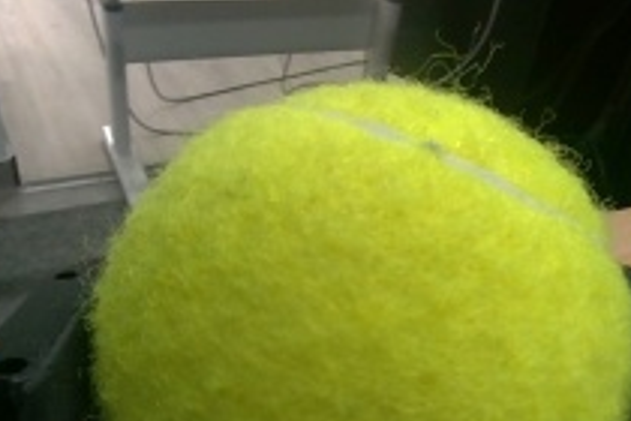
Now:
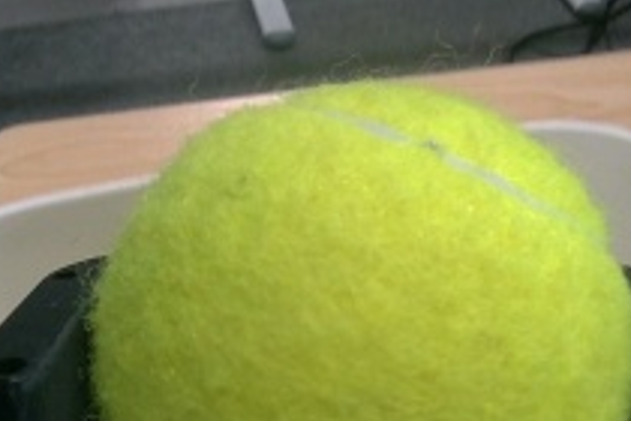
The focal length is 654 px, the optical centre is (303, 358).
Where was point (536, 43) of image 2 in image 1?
hidden
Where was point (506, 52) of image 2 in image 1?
hidden
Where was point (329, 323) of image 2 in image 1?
moved
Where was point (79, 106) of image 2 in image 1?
out of view
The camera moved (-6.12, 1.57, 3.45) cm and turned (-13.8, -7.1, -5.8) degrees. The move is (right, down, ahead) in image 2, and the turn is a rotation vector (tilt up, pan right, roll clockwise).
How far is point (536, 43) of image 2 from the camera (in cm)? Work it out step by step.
In image 1: hidden, so can't triangulate
Depth by eye ≈ 151.7 cm
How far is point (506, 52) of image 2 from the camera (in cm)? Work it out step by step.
In image 1: hidden, so can't triangulate
Depth by eye ≈ 149.9 cm
